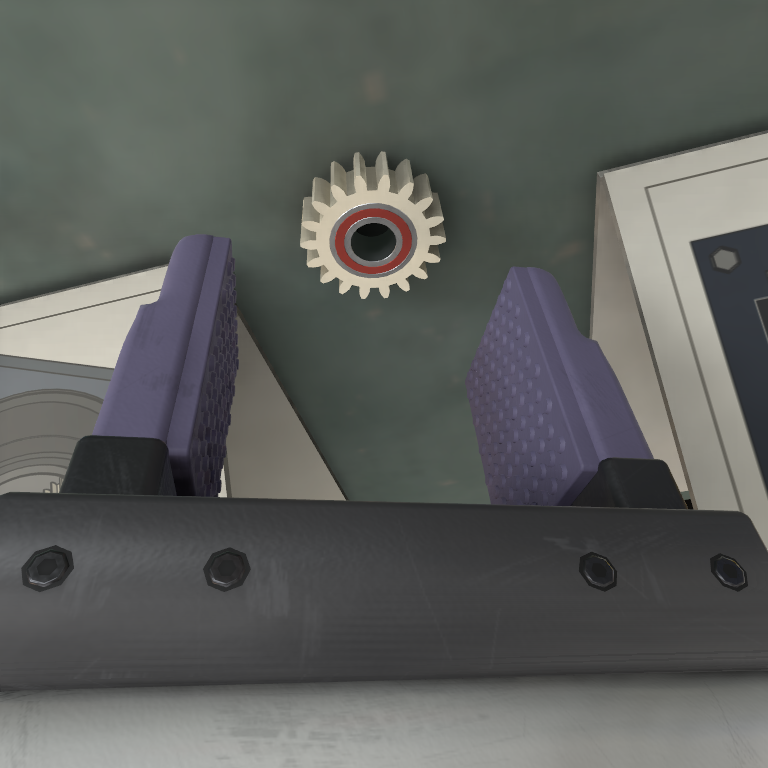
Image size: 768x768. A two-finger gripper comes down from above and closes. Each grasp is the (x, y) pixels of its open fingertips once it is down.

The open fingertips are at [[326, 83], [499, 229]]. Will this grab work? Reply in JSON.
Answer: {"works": false, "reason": "slips"}

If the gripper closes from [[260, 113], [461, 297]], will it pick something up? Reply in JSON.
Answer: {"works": true}

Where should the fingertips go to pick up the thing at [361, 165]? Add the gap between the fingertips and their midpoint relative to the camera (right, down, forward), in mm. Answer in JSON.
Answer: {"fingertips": [[263, 230], [482, 213]], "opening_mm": 62, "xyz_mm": [-3, -46, 159]}

